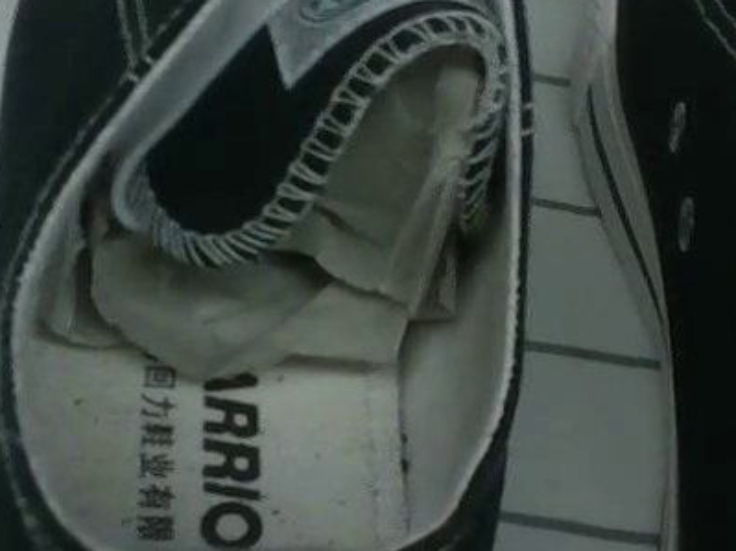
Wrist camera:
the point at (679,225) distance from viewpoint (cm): 26
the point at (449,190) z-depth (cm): 22
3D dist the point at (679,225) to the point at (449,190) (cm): 5
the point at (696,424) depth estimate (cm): 23
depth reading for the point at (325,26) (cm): 22
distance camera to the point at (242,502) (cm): 23
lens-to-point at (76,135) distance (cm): 21
